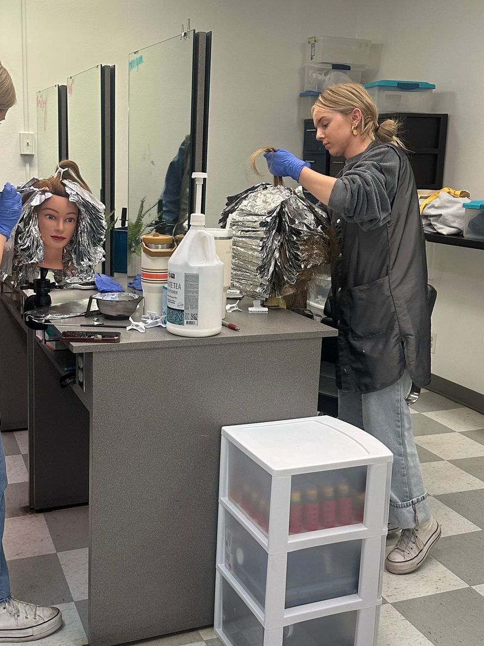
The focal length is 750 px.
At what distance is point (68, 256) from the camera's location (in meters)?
2.35

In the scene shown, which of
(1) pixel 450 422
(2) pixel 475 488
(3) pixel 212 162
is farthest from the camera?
(3) pixel 212 162

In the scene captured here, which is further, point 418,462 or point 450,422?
point 450,422

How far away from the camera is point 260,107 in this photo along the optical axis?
4949mm

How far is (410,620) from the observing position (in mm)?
2137

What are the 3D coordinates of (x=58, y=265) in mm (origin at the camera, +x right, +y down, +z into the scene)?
(-580, -183, 2347)

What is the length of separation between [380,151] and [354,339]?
558 millimetres

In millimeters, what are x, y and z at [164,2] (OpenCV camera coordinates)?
(-478, -1978, 4608)

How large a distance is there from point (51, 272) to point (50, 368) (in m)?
0.34

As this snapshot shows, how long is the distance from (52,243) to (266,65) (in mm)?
3072

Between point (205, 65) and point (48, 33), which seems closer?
point (205, 65)

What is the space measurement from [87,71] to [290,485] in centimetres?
263

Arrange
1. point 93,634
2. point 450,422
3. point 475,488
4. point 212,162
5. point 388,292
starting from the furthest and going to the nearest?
point 212,162, point 450,422, point 475,488, point 388,292, point 93,634

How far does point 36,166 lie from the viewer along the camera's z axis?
178 inches

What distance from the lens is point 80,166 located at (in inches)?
142

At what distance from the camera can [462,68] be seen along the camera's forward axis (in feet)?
13.6

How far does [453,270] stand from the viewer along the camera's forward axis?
4.22 meters

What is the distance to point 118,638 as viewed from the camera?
1914 mm

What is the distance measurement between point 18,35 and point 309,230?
3031 millimetres

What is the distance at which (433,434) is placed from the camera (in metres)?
3.68

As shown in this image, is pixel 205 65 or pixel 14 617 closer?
pixel 14 617

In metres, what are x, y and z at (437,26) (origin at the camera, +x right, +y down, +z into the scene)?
(1.10, -1.69, 4.31)

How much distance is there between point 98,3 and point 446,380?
303cm
